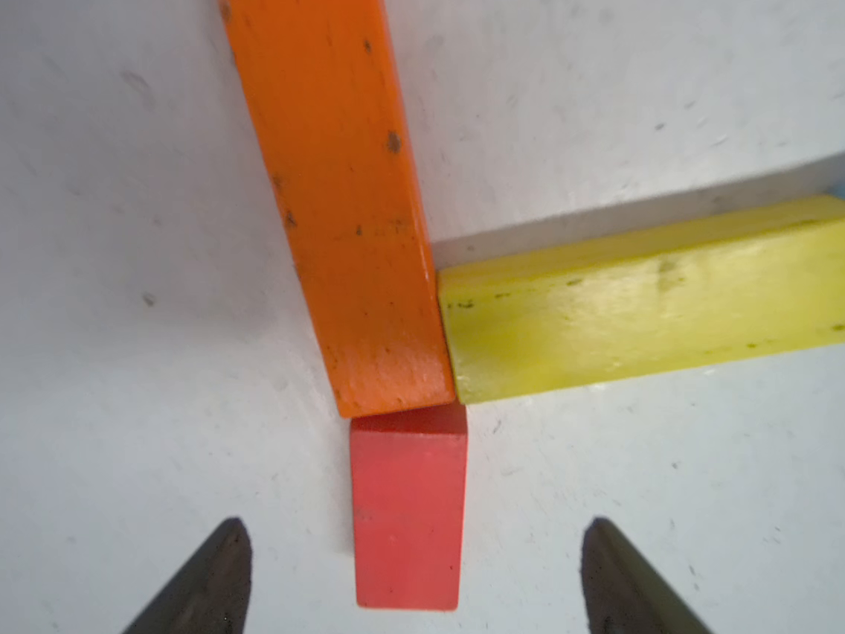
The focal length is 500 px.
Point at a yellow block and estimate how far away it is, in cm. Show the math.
Location: (740, 285)
Opposite edges: (650, 229), (674, 369)
Apparent size = sqrt((674 - 650)**2 + (369 - 229)**2) = 142 px
True size ~ 3.0 cm
Depth = focal length * true size / apparent size = 500 * 3.0 / 142 = 10.6 cm
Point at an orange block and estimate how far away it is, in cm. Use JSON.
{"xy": [309, 34], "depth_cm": 9.0}
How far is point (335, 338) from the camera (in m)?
0.114
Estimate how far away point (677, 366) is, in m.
0.113
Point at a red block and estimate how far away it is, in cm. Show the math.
Location: (407, 449)
Opposite edges: (353, 506), (463, 506)
Apparent size = 463 - 353 = 110 px
True size ~ 2.9 cm
Depth = focal length * true size / apparent size = 500 * 2.9 / 110 = 13.2 cm
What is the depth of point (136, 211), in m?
0.119
